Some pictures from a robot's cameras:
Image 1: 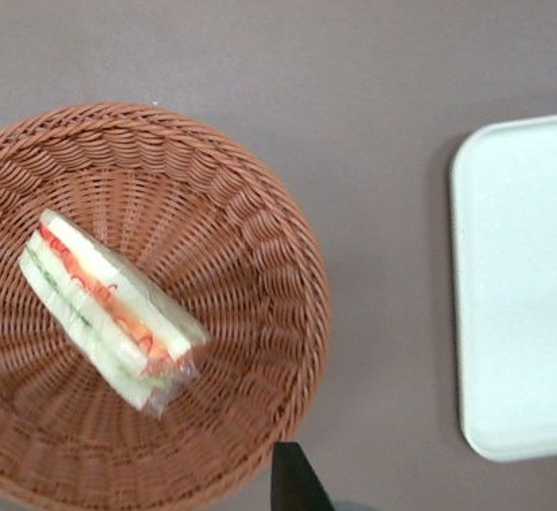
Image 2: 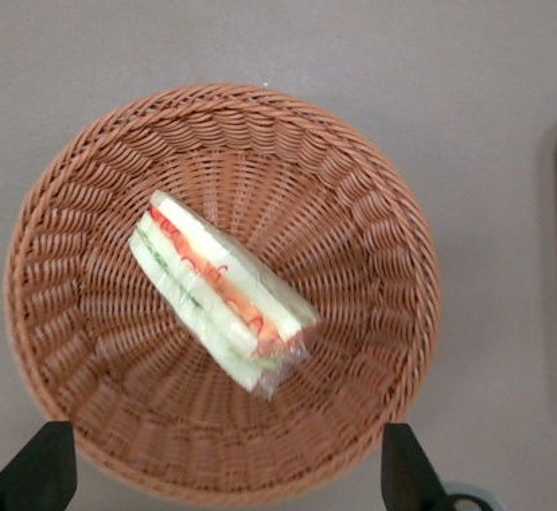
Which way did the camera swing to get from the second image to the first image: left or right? right
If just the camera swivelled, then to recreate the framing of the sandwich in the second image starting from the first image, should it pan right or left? left
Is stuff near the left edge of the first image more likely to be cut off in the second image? no
